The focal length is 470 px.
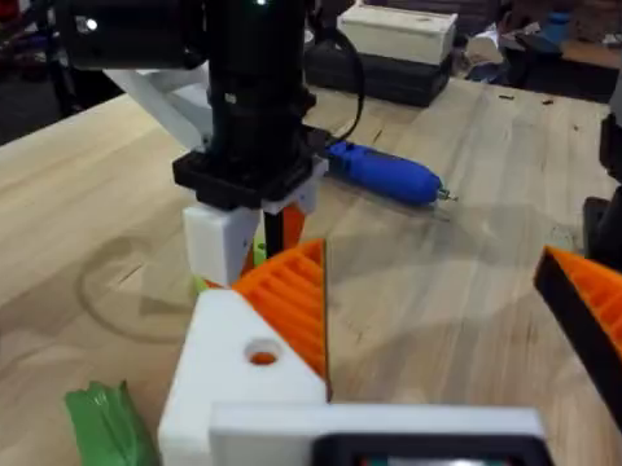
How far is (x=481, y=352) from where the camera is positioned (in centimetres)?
36.6

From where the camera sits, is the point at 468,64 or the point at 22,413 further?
the point at 468,64

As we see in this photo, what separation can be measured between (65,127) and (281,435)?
2.288 ft

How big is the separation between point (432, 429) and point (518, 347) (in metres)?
0.311

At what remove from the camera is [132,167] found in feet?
1.931

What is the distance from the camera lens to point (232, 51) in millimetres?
260

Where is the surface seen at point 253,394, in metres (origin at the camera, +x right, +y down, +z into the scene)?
(-0.015, 0.041, 0.121)

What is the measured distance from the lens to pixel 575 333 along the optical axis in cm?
16.7

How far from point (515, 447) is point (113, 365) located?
1.012 ft

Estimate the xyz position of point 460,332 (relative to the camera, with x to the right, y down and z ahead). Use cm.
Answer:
(12.3, 8.1, 38.3)

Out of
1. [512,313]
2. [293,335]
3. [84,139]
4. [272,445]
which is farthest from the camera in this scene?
[84,139]

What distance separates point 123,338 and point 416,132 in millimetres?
510

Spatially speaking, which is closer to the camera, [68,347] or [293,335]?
[293,335]

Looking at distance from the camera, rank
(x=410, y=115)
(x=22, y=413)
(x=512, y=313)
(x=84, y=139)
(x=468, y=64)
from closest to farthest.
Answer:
(x=22, y=413), (x=512, y=313), (x=84, y=139), (x=410, y=115), (x=468, y=64)

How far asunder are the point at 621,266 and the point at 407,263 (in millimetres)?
198

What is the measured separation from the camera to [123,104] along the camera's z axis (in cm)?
75.2

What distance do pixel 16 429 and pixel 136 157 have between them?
0.381 metres

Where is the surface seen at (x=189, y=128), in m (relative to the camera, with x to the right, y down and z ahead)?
(-0.078, -0.067, 0.307)

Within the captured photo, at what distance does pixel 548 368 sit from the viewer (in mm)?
357

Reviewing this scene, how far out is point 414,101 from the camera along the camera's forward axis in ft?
2.561

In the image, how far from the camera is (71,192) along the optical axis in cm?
53.6

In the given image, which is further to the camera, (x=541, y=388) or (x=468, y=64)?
(x=468, y=64)

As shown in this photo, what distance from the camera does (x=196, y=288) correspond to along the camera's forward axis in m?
0.397
